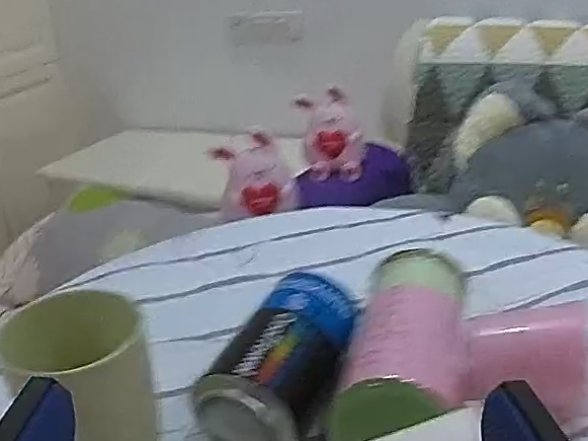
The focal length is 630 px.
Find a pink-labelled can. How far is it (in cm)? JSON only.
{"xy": [407, 356], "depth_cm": 29.8}
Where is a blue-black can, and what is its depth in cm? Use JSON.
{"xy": [261, 392], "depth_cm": 30.5}
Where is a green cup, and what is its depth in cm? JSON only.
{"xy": [81, 338], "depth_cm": 32.8}
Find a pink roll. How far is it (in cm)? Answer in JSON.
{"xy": [541, 347], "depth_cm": 30.2}
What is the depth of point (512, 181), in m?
0.937
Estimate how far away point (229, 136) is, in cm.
178.8
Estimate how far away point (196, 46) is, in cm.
171.8
